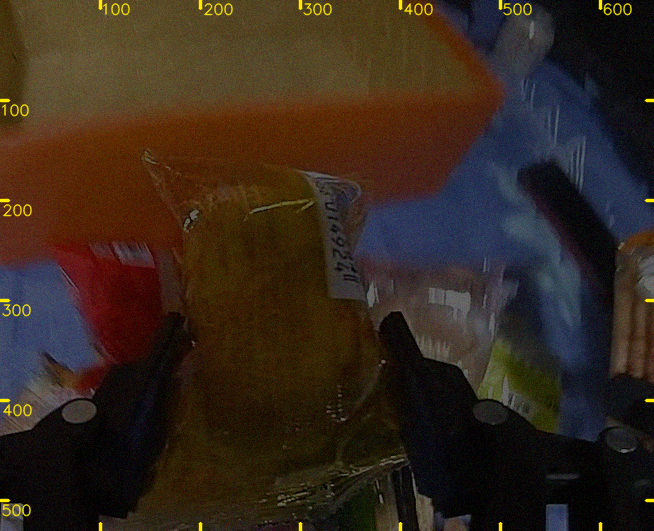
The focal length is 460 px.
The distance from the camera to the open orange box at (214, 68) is 14.8 inches.
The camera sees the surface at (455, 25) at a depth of 19.0 inches.
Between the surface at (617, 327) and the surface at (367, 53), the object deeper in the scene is the surface at (367, 53).
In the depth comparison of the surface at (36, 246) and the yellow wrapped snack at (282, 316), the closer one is the yellow wrapped snack at (282, 316).
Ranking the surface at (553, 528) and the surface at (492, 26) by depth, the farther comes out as the surface at (492, 26).
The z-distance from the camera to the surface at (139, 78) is 13.6 inches.
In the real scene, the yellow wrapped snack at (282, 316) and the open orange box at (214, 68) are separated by 13.6 inches, point to point.
